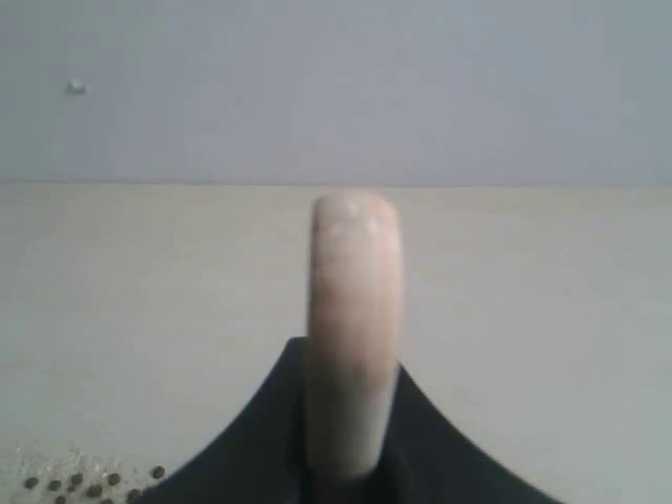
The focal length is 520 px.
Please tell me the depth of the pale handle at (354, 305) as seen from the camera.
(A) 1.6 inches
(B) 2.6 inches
(B)
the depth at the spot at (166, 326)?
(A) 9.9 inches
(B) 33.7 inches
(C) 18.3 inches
(C)
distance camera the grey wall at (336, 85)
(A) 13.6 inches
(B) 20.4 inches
(B)
